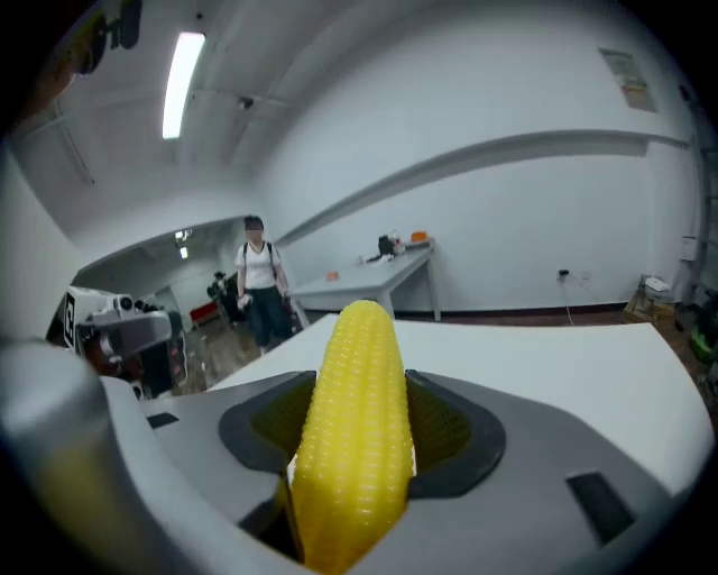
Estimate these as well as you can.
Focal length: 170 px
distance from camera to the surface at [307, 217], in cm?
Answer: 215.8
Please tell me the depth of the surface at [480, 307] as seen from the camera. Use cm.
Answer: 141.3
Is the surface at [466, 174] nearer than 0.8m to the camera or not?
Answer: No
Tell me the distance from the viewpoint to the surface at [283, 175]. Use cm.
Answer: 212.6
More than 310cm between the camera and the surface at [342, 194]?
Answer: No
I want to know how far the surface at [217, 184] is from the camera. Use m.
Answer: 2.115
